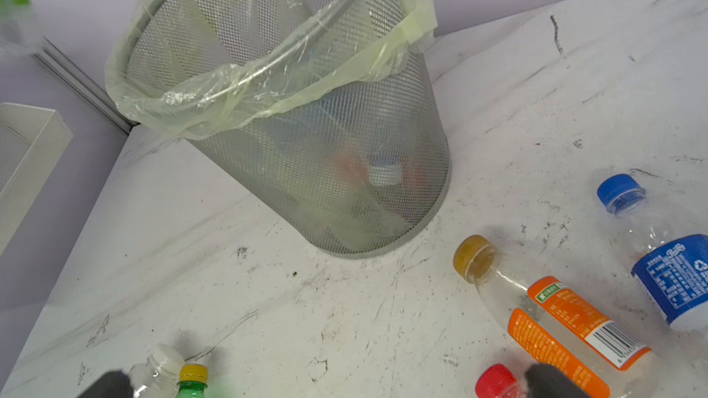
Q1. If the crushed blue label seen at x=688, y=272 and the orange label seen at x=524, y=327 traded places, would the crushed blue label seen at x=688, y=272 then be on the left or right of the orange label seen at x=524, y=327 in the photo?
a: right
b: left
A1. b: left

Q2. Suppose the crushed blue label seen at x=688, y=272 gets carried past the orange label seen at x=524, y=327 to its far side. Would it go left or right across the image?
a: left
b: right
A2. a: left

